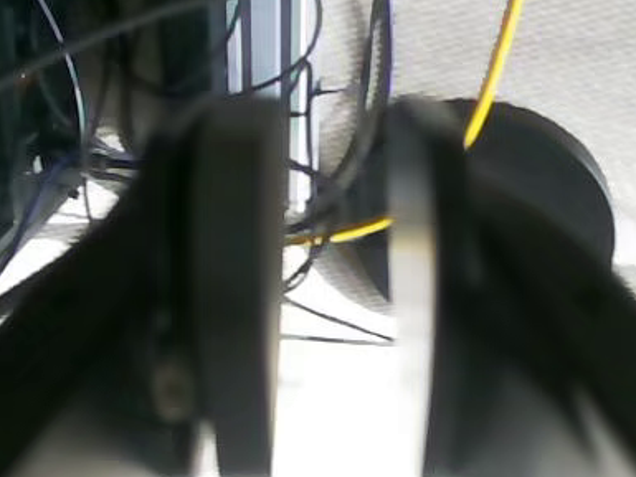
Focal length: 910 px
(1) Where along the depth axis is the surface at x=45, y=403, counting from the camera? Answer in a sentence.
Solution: The estimated depth of the surface at x=45, y=403 from the camera is 73 mm.
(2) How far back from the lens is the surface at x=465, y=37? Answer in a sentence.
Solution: The surface at x=465, y=37 is at a depth of 612 mm.
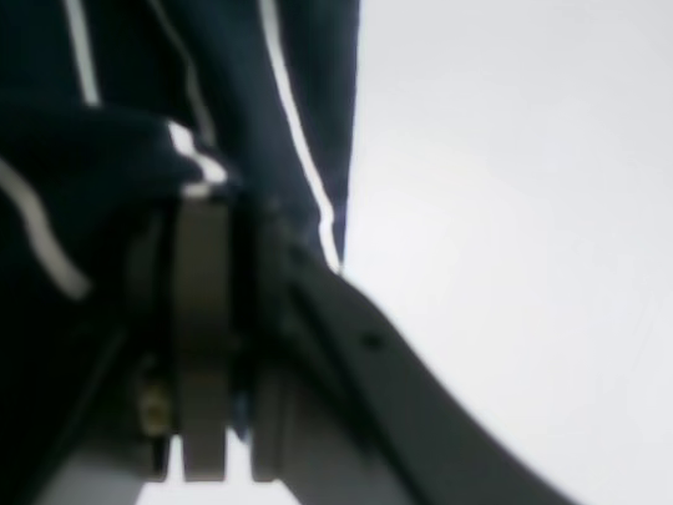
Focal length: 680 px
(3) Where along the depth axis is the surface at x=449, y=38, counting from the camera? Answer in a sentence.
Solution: The estimated depth of the surface at x=449, y=38 from the camera is 183 mm.
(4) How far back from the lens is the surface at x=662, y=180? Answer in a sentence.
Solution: The surface at x=662, y=180 is at a depth of 221 mm.
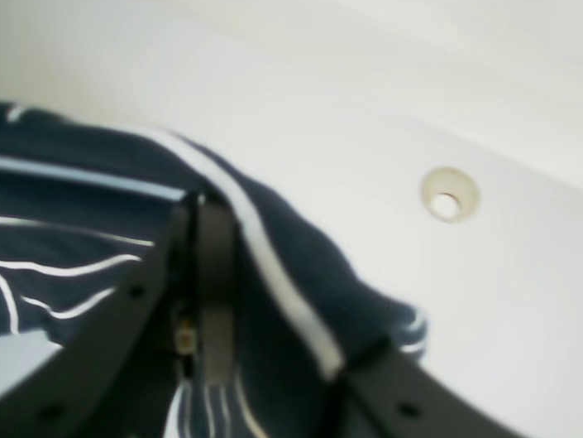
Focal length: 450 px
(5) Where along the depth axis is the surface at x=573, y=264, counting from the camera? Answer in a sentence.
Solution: The estimated depth of the surface at x=573, y=264 from the camera is 562 mm.
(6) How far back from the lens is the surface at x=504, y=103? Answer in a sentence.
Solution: The surface at x=504, y=103 is at a depth of 536 mm.
